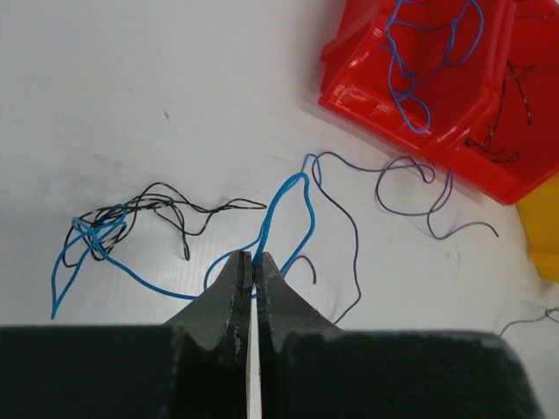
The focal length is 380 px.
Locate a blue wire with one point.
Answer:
[307,194]

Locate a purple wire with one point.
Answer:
[401, 167]

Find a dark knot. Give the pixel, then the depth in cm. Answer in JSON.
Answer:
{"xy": [136, 209], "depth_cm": 25.7}

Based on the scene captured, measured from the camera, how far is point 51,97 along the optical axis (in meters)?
0.24

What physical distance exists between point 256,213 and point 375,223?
0.12m

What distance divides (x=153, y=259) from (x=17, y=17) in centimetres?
18.2

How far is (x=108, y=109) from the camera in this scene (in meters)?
0.26

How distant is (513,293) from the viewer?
43.8 centimetres

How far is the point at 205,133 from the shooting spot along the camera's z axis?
0.936ft

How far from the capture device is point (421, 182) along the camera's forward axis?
0.38 m

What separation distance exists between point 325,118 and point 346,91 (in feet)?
0.15

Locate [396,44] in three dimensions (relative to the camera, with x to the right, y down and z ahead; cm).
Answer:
(11.2, -15.9, 36.8)

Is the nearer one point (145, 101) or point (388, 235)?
point (145, 101)

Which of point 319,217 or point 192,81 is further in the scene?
point 319,217

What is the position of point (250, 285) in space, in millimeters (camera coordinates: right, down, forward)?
(-9, 21, 103)

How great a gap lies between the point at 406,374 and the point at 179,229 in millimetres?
255

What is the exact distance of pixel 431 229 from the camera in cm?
38.6

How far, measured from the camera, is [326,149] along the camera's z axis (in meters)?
0.33

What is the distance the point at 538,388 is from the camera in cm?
44.8

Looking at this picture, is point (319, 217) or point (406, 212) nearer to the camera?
point (319, 217)
